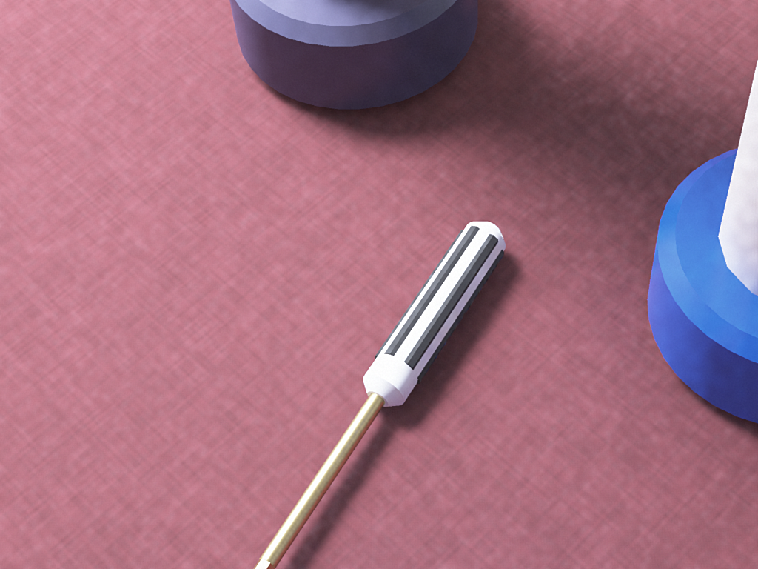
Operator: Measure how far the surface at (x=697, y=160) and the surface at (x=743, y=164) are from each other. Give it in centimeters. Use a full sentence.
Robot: In the real scene, the surface at (x=697, y=160) and the surface at (x=743, y=164) are separated by 9.0 cm, point to point.
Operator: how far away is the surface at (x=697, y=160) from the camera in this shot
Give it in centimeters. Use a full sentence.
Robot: The range from the camera to the surface at (x=697, y=160) is 42.0 cm.
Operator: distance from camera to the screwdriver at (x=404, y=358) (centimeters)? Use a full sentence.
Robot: The camera sees the screwdriver at (x=404, y=358) at a depth of 37.4 cm.
